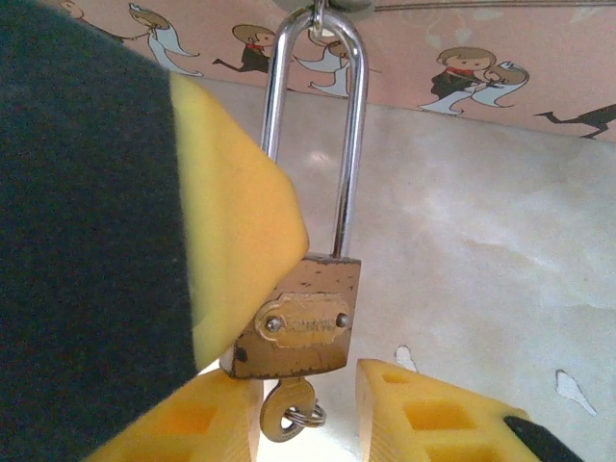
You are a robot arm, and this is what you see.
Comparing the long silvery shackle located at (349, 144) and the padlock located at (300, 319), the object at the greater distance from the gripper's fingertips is the long silvery shackle.
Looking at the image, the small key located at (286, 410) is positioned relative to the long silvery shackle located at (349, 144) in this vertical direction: down.
